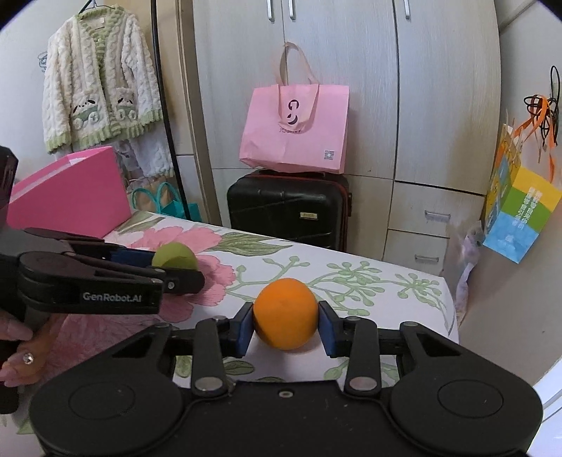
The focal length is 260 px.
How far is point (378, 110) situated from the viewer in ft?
2.215

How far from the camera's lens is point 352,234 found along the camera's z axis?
0.953 m

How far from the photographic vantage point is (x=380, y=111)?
0.673m

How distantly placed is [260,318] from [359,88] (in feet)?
2.543

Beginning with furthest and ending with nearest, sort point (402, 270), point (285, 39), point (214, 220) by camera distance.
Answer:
point (214, 220)
point (285, 39)
point (402, 270)

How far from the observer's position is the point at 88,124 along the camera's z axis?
2.327 ft

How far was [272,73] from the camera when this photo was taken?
2.327 feet

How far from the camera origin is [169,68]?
886 millimetres

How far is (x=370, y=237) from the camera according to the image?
3.071ft

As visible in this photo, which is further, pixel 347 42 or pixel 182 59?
pixel 182 59

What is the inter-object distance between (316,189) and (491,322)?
2.005 feet

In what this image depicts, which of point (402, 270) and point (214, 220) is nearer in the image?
point (402, 270)

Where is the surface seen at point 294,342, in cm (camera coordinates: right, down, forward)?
(0.5, 4.7, 12.7)

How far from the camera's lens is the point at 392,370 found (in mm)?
132

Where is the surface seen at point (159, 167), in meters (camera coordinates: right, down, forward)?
(-0.603, -0.395, 1.115)

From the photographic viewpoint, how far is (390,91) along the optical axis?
628mm

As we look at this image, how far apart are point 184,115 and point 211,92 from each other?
0.916 ft

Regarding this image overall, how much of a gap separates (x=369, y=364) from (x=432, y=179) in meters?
0.847

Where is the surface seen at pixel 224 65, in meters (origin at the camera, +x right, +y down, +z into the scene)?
(-0.211, -0.641, 0.734)

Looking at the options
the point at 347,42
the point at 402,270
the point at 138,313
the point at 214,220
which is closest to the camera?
the point at 138,313

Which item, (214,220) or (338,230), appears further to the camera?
(214,220)

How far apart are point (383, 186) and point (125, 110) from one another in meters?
1.058

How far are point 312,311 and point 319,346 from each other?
4.4cm
